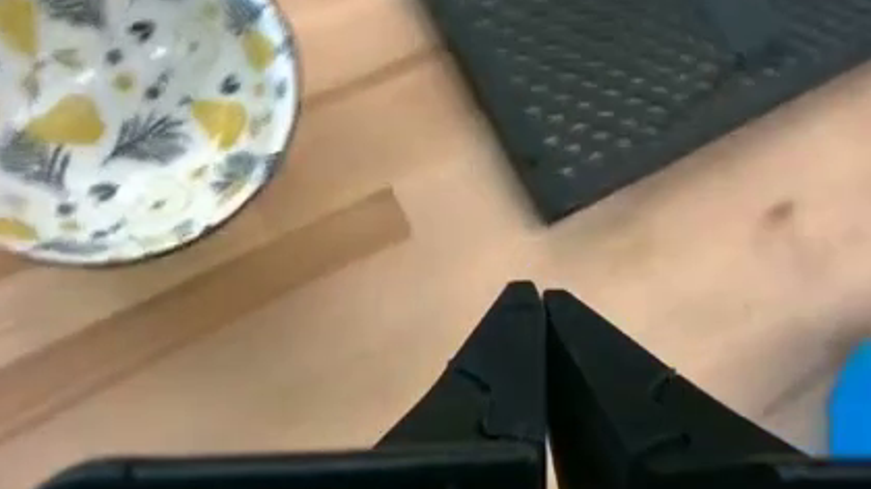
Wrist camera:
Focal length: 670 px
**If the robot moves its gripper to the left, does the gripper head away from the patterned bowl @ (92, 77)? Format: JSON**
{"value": false}

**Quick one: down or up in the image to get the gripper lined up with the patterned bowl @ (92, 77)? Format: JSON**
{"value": "up"}

